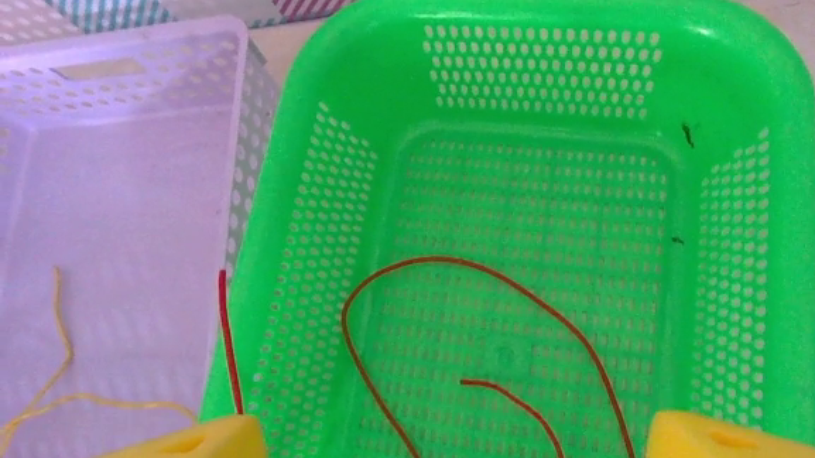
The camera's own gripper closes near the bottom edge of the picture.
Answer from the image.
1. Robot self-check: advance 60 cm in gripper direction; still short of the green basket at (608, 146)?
No
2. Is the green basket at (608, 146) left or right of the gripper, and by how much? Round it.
Right 10 cm
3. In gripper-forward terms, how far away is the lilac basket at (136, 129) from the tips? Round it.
36 cm
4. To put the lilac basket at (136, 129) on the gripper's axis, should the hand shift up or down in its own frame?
Down
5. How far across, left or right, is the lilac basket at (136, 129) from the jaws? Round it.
Left 25 cm
